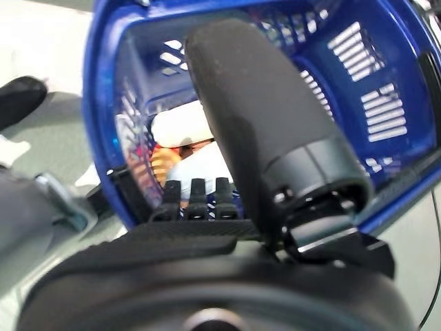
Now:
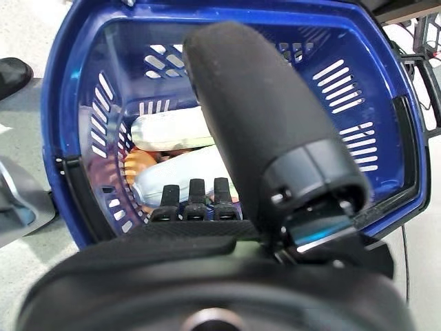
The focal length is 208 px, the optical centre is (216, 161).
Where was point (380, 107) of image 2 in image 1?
[404, 67]
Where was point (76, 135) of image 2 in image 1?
[118, 146]
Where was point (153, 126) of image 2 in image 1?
[170, 122]
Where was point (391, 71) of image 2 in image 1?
[413, 28]
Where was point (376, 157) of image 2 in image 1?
[405, 120]
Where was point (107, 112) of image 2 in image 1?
[133, 115]
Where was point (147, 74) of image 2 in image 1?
[163, 71]
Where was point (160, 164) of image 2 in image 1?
[185, 160]
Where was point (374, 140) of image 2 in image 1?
[400, 102]
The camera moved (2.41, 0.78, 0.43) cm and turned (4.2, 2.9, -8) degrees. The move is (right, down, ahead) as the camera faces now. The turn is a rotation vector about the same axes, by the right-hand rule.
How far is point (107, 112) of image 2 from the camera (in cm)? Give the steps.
In image 1: (133, 115)
Lens distortion: small
With the camera's turn undone = (133, 115) rotated by (-4.2, -2.9, 8) degrees = (128, 118)
Parallax in x = 128 − 107 = 21 px
Pixels from centre = 128 − 216 = -88 px
Depth = (focal length × move right − pixels from centre × move ahead) / parallax = (208 × 2.41 − (-88) × 0.43) / 21 = (501.28 − (-37.84)) / 21 = 539.12 / 21 = 25.7 cm
